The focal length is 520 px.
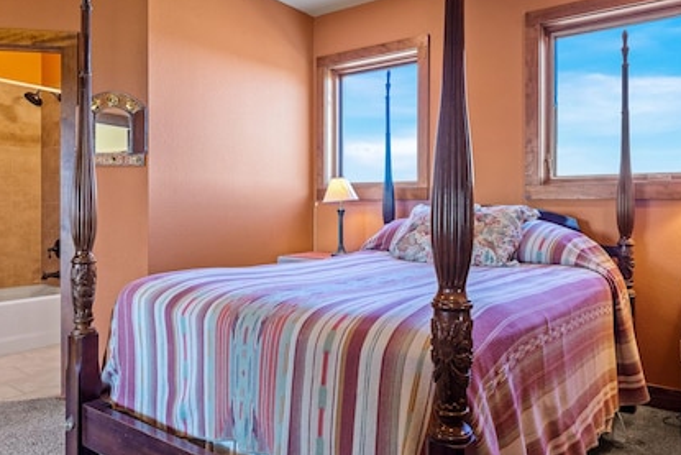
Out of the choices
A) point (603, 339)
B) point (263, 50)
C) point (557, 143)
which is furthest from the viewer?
point (263, 50)

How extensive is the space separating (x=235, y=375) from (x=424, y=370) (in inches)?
24.9

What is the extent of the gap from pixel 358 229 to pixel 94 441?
252 centimetres

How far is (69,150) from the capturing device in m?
3.02

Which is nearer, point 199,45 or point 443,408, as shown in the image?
point 443,408

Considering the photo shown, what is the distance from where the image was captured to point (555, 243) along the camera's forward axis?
8.63ft

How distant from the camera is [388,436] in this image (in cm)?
122

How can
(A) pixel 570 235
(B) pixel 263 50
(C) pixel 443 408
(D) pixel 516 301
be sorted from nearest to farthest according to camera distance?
(C) pixel 443 408, (D) pixel 516 301, (A) pixel 570 235, (B) pixel 263 50

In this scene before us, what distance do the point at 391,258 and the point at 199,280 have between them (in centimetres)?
126

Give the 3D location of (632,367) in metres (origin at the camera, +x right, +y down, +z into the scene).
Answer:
(1.35, 0.64, 2.38)

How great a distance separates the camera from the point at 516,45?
10.6 feet

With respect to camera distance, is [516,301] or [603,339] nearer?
[516,301]

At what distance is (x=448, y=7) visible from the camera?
3.61 ft

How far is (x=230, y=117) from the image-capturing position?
359 cm

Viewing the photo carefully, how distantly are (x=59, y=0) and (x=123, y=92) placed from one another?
0.63 meters

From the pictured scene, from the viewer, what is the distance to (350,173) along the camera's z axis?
4.22m

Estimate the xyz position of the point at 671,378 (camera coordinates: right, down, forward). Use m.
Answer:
(1.80, 0.81, 2.80)

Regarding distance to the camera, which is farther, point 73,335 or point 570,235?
point 570,235

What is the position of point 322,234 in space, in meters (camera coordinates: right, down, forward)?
(-0.15, 0.05, 4.28)

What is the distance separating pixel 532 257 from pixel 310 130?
226cm

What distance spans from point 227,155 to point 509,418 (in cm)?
276

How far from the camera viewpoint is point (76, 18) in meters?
2.98

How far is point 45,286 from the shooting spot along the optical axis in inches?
190
